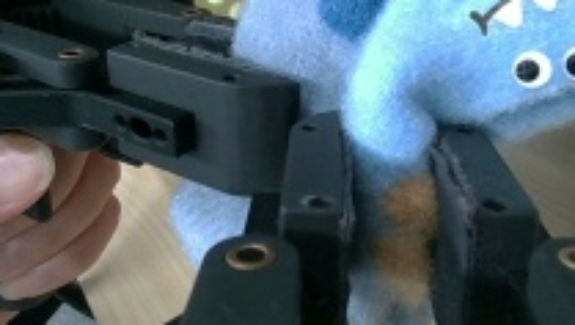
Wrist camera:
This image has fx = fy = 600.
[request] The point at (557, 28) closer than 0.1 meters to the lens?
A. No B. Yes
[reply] B.
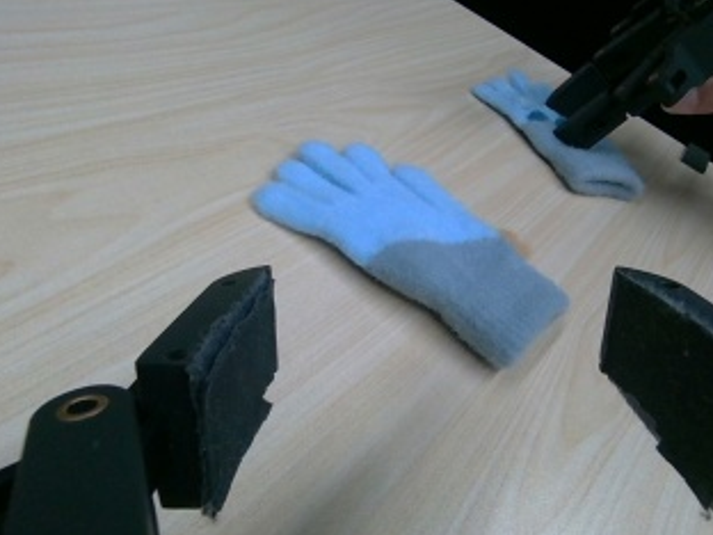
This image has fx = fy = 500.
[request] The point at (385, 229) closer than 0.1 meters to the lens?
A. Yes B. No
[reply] B.
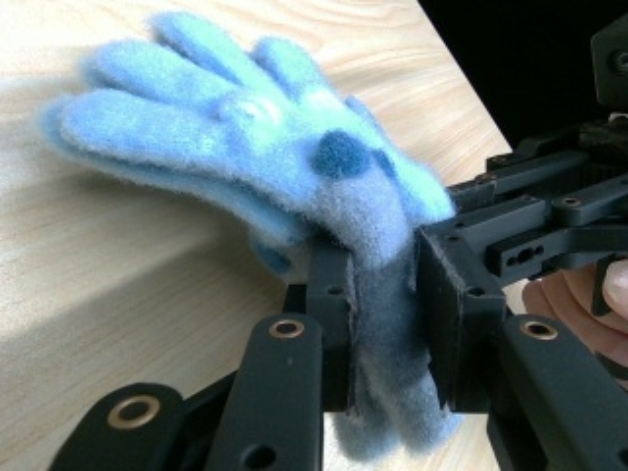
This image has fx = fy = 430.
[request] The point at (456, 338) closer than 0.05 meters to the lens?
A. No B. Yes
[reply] A.
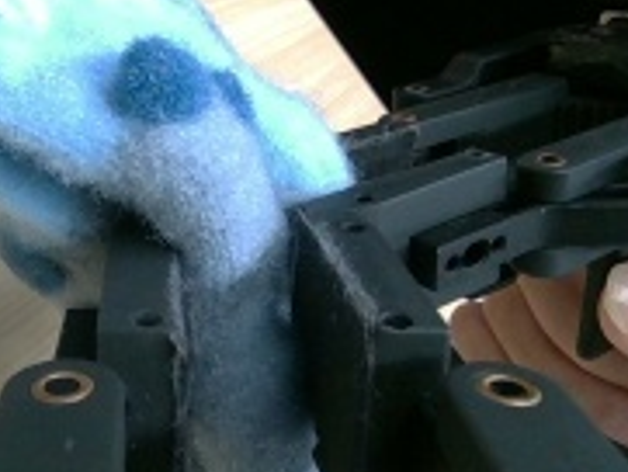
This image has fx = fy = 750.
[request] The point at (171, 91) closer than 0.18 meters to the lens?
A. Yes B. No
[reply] A.
